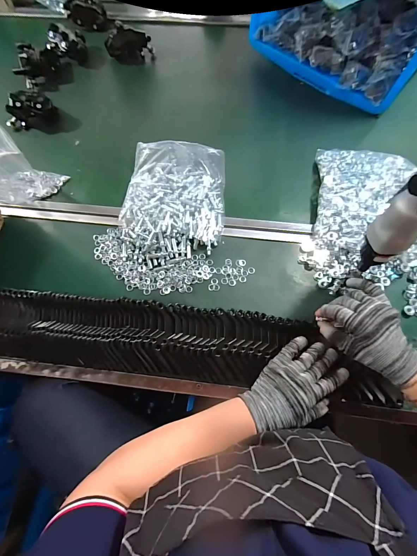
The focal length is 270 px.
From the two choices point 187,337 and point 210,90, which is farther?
point 210,90

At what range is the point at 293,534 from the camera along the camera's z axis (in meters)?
0.189

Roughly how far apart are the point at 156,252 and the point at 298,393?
13.04 inches

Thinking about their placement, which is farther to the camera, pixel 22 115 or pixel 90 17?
pixel 90 17

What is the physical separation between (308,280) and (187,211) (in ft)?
0.842

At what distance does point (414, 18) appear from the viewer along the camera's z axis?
0.550 m

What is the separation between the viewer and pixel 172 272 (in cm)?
49.7

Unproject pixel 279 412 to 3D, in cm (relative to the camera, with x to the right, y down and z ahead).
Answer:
(9.8, 18.6, 37.4)

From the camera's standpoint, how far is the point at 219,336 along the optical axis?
0.437m

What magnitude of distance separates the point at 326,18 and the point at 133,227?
2.128ft

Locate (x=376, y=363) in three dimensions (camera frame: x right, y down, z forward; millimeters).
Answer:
(218, 111, 351)

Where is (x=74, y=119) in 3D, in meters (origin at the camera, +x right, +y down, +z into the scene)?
(-0.316, -0.373, 0.639)

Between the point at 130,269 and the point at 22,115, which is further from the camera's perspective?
the point at 22,115

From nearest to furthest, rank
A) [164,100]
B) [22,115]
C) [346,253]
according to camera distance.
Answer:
[346,253] → [22,115] → [164,100]

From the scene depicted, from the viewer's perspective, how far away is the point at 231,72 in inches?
28.17

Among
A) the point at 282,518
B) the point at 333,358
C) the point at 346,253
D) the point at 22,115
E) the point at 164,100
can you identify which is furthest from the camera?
the point at 164,100

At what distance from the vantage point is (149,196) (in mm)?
523

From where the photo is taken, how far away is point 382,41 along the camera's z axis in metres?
0.585

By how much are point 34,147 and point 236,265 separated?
21.87 inches

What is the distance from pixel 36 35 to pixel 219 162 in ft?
3.074

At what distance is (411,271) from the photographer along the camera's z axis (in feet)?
1.567

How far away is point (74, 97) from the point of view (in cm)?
68.3

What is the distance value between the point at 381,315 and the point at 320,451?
19.0 cm
